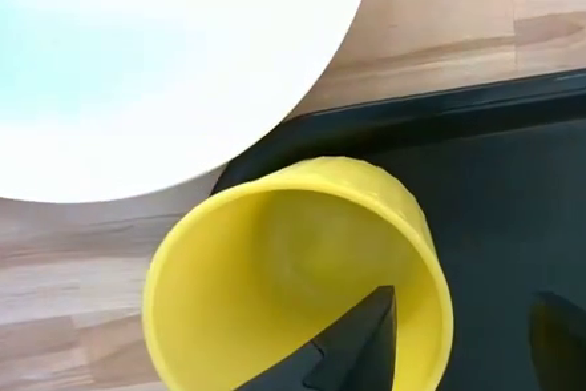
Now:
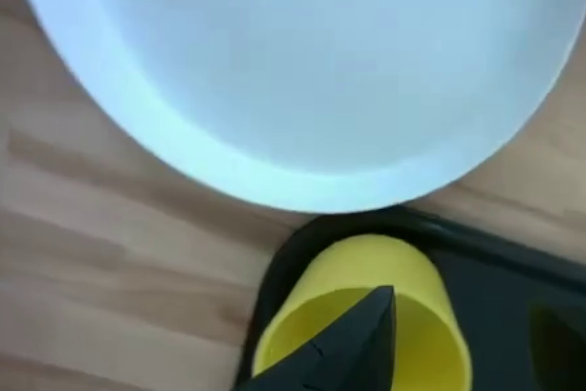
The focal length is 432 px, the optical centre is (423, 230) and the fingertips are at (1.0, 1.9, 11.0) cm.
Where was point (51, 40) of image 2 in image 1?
out of view
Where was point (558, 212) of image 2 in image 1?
[506, 30]
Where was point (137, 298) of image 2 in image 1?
[116, 361]
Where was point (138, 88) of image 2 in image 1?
out of view
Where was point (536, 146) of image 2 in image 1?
out of view
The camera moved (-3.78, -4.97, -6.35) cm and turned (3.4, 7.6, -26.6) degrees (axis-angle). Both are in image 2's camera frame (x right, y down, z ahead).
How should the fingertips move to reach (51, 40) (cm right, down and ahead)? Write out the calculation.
Same point in image 1: out of view, so can't triangulate
Estimated depth ≈ 21.5 cm
Right of the camera ≈ -18.8 cm
Down from the camera ≈ -9.6 cm
From the fingertips = (right, down, depth) - fingertips = (-18.8, -9.6, 21.5) - (1.0, 1.9, 11.0) = (-19.8, -11.5, 10.5) cm
Between the fingers? no
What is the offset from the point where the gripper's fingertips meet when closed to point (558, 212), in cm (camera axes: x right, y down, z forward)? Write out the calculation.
Same point in image 1: (506, 30)
Lens distortion: small
Without the rotation = (506, 30) rotated by (-3.4, -7.6, 26.6) degrees = (519, 107)
Shift in y = 107 - 212 = -105 px
Pixels from centre = 107 - 230 = -123 px
Depth = (focal length × move down - pixels from centre × move ahead) / shift = (432 × (-4.97) - (-123) × (-6.35)) / (-105) = (-2147.04 - 781.05) / (-105) = -2928.09 / (-105) = 27.9 cm
Right of the camera = (x - centre x) × depth / focal length = (558 - 423) × 27.9 / 432 = 8.7 cm
Down from the camera = (y - centre y) × depth / focal length = (212 - 230) × 27.9 / 432 = -1.2 cm
From the fingertips = (right, down, depth) - fingertips = (8.7, -1.2, 27.9) - (1.0, 1.9, 11.0) = (7.7, -3.1, 16.9) cm
Between the fingers? no
